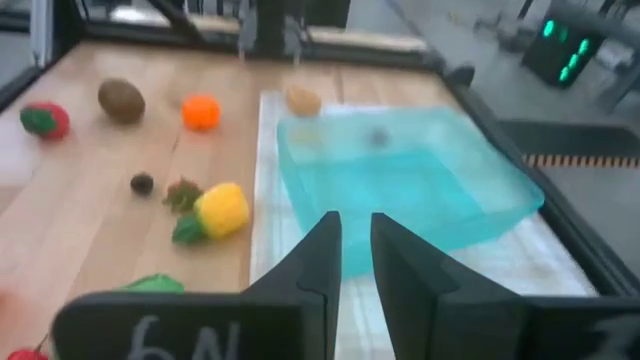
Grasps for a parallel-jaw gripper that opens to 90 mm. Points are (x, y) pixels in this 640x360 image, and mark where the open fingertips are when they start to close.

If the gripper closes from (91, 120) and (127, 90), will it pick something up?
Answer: Yes

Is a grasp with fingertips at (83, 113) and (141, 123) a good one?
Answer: No

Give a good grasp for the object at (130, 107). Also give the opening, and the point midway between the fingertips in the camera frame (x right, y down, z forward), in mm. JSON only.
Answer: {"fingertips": [[89, 103], [155, 109]], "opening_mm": 88, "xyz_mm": [-270, -97, 443]}

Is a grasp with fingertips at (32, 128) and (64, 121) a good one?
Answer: No

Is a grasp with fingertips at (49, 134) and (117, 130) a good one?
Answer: No

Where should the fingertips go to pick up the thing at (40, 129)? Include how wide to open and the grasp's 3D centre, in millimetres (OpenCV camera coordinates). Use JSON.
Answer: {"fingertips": [[13, 130], [84, 126]], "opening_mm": 74, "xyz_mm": [-335, -60, 399]}

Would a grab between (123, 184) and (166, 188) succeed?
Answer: Yes

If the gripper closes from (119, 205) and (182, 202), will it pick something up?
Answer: No

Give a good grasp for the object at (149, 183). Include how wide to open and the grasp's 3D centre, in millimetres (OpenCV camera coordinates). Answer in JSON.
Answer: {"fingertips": [[121, 193], [164, 181]], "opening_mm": 44, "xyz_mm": [-197, 13, 362]}

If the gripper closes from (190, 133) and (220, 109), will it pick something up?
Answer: Yes

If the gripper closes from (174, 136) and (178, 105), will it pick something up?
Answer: No

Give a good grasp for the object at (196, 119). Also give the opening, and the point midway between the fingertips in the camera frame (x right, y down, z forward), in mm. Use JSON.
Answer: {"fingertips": [[175, 132], [227, 108]], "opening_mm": 88, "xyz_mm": [-164, -80, 458]}

